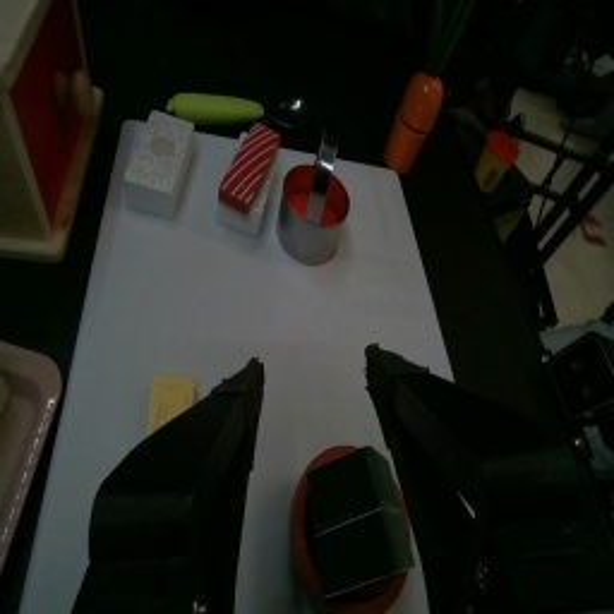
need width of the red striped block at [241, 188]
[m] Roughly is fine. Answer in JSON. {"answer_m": 0.03}
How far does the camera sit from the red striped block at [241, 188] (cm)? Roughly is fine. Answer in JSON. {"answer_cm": 29}
